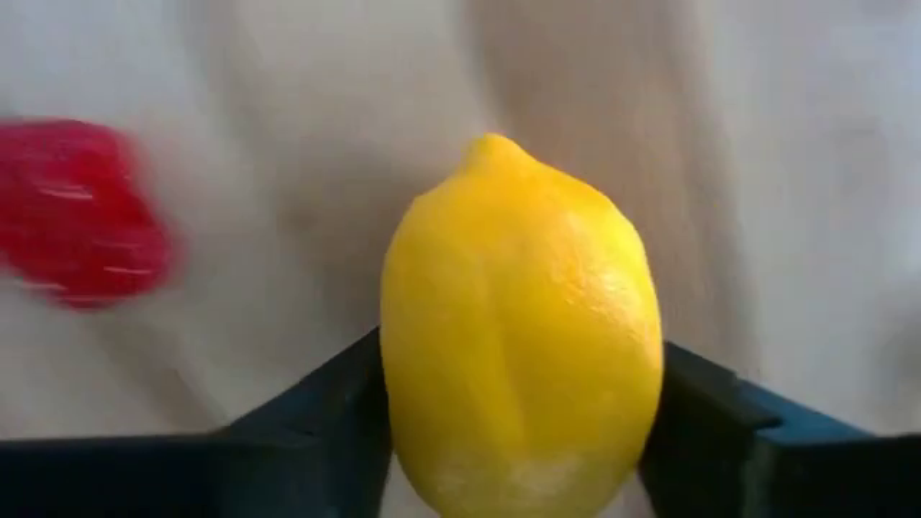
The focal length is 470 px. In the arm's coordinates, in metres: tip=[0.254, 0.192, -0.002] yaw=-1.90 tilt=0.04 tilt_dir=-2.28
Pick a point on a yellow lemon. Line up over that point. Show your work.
Yellow lemon: pixel (521, 331)
Spot straight below the gripper: (514, 340)
Gap right in the picture ≈ -0.003 m
Gap up in the picture ≈ 0.022 m
Picture right, in the arm's axes = (cos(yaw), sin(yaw)) = (cos(-1.90), sin(-1.90)) = (-0.323, -0.946)
Picture up, in the arm's axes = (-sin(yaw), cos(yaw)) = (0.946, -0.323)
Move = gap right · picture right + gap up · picture up = -0.003 · (-0.323, -0.946) + 0.022 · (0.946, -0.323) = (0.022, -0.004) m
Goal = tip + move = (0.254, 0.192) + (0.022, -0.004) = (0.276, 0.188) m
Length of the move = √(0.022² + (-0.004)²) = 0.022 m
Lined up before moving (within 0.02 m)? 0.022 ≥ 0.02, so no
